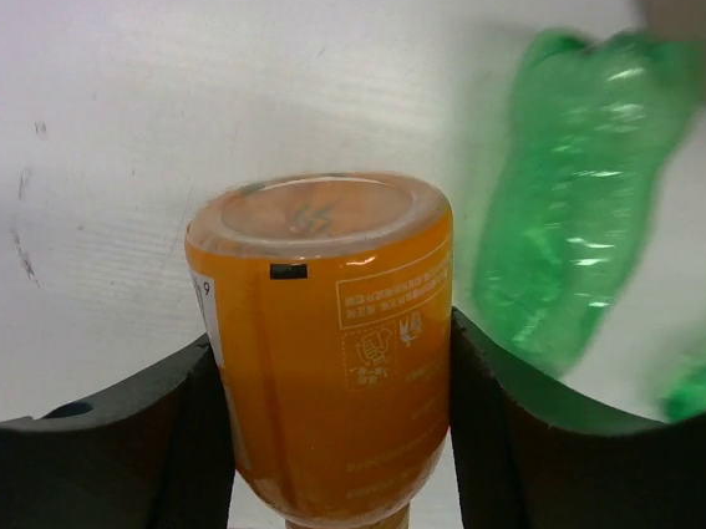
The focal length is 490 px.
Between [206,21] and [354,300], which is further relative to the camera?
[206,21]

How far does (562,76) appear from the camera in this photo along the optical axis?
15.4 centimetres

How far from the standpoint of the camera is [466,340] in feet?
0.379

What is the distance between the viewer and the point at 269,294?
0.086 metres

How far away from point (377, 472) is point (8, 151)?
0.184 metres

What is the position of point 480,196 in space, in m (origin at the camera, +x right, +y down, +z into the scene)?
(0.056, -0.030, 0.210)

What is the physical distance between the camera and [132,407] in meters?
0.095

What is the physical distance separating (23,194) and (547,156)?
198mm

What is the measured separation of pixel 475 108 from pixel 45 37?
16.9 cm

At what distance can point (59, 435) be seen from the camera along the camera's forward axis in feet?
0.230

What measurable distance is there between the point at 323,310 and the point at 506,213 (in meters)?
0.118

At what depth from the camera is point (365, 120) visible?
200mm

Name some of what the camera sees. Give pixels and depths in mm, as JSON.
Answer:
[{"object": "stubby orange plastic bottle", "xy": [329, 347], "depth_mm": 91}]

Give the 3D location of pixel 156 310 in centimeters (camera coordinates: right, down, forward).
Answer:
(-8.2, 1.9, 20.6)

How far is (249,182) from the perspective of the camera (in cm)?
20.0

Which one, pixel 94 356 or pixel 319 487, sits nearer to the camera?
pixel 319 487

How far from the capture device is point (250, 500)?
226 millimetres

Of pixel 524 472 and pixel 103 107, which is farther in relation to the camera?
pixel 103 107
